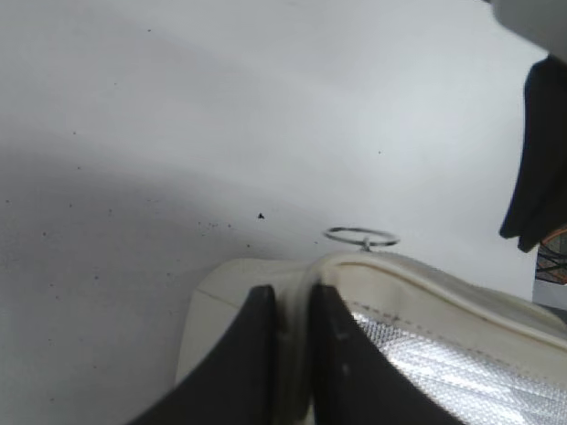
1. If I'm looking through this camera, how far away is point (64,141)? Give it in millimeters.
About 247 mm.
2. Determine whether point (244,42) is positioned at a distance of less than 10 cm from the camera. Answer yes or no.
No
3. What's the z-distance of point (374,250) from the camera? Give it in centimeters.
I'd say 28.6 cm.
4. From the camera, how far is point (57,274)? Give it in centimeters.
It's 23.8 cm away.
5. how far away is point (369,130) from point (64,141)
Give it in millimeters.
The distance is about 184 mm.
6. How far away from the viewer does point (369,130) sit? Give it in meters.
Roughly 0.295 m.
